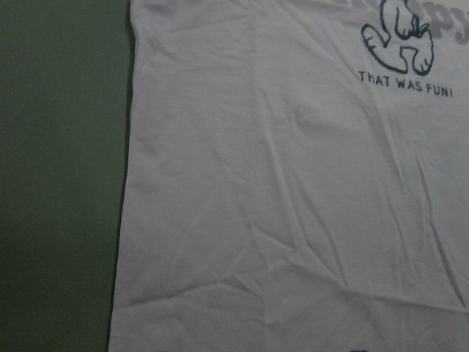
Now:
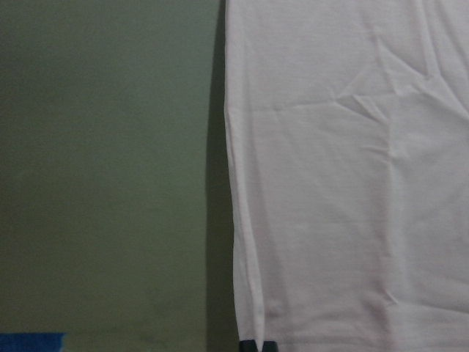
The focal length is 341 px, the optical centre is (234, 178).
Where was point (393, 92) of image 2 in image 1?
[267, 267]
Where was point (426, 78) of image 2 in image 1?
[294, 251]
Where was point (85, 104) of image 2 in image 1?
[5, 319]
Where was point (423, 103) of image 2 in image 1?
[293, 272]
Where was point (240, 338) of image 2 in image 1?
out of view
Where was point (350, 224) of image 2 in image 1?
out of view
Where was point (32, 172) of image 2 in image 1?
out of view
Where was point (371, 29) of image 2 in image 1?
[246, 217]
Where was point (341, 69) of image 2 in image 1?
[223, 254]
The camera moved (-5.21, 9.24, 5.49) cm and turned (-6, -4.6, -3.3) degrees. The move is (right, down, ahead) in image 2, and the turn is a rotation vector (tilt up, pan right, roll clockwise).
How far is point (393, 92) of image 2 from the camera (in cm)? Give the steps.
In image 1: (267, 267)
Lens distortion: small
Without the rotation = (267, 267) rotated by (6, 4.6, 3.3) degrees = (290, 233)
Parallax in y = 233 - 92 = 141 px
Pixels from centre = 233 - 178 = 55 px
Depth = (focal length * move down - pixels from centre * move ahead) / parallax = (341 * 9.24 - 55 * 5.49) / 141 = (3150.84 - 301.95) / 141 = 2848.89 / 141 = 20.2 cm
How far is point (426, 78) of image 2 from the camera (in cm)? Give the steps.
In image 1: (294, 251)
Lens distortion: small
Without the rotation = (294, 251) rotated by (6, 4.6, 3.3) degrees = (318, 219)
Parallax in y = 219 - 78 = 141 px
Pixels from centre = 219 - 178 = 41 px
Depth = (focal length * move down - pixels from centre * move ahead) / parallax = (341 * 9.24 - 41 * 5.49) / 141 = (3150.84 - 225.09) / 141 = 2925.75 / 141 = 20.8 cm
